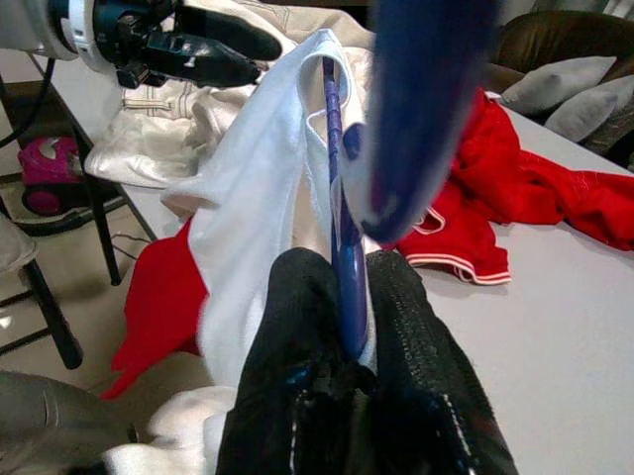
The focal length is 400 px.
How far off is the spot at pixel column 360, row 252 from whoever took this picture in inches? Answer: roughly 2.9 inches
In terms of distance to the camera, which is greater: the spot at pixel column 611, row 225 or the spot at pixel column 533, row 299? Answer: the spot at pixel column 611, row 225
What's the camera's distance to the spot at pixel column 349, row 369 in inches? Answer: roughly 2.4 inches
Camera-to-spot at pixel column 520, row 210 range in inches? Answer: roughly 18.9 inches
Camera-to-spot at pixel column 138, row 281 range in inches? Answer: roughly 13.1 inches
